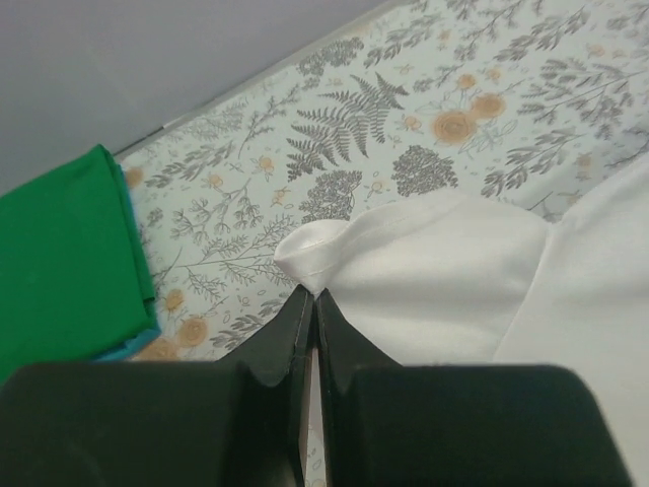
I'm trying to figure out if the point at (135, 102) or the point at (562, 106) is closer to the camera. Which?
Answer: point at (562, 106)
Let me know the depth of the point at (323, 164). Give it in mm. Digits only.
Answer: 404
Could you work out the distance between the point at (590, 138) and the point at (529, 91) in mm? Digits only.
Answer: 73
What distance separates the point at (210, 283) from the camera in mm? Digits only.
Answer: 380
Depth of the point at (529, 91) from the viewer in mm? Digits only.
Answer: 386
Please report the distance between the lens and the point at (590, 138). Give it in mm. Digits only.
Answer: 355
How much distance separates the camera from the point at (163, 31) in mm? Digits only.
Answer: 392
